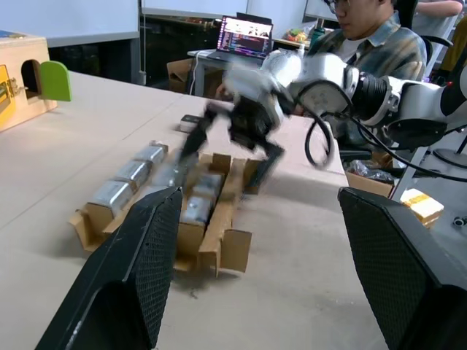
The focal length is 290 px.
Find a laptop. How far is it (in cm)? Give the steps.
Pixel: (244, 37)
Edge pixels: (218, 37), (271, 46)
Size in the image = sqrt((271 - 218)^2 + (46 - 37)^2) = 54 px
True size ≈ 31.4 cm
Depth = focal length * true size / size in the image = 290 * 31.4 / 54 = 168.6 cm
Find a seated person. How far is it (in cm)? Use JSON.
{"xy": [365, 37], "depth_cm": 91.8}
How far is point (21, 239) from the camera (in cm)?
27.2
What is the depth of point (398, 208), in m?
0.075
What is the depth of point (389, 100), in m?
0.357
